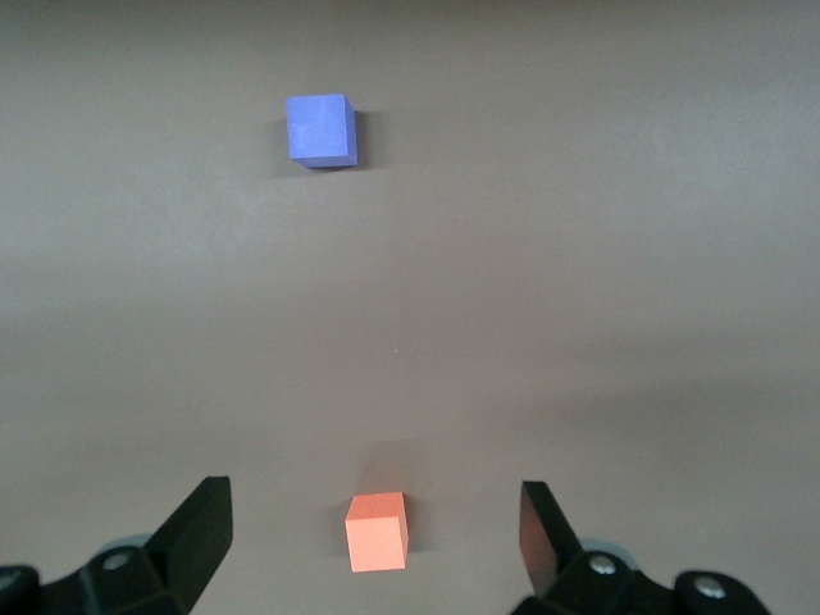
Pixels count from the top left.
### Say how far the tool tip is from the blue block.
422mm.

